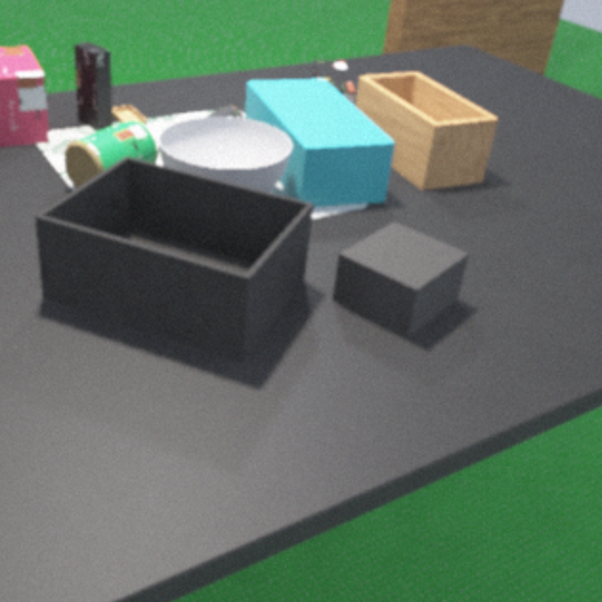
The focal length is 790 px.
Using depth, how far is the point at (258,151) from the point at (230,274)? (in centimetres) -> 41 centimetres
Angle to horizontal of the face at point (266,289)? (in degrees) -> 90°
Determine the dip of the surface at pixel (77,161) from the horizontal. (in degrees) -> 90°
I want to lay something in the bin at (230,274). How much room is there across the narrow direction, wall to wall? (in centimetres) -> 16 centimetres
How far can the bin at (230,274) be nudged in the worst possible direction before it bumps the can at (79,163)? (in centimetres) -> 7 centimetres
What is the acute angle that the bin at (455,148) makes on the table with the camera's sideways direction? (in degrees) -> 64°
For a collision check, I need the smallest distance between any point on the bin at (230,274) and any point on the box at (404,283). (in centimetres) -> 4 centimetres
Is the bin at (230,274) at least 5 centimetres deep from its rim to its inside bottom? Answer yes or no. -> yes
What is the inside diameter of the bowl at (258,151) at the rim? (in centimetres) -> 17 centimetres
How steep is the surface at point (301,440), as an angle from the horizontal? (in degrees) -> 0°
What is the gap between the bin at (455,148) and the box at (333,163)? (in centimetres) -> 5 centimetres
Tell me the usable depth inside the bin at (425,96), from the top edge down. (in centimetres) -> 9 centimetres
